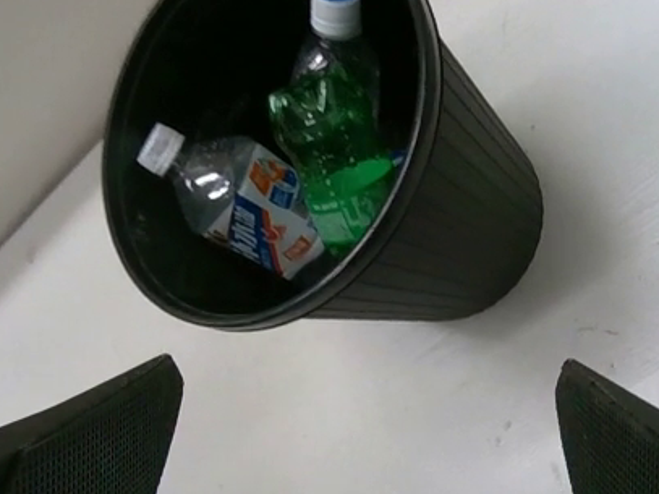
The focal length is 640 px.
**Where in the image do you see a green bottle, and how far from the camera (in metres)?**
(331, 117), 0.39 m

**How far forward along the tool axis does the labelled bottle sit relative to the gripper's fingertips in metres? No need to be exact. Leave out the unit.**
0.22

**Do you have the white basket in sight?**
no

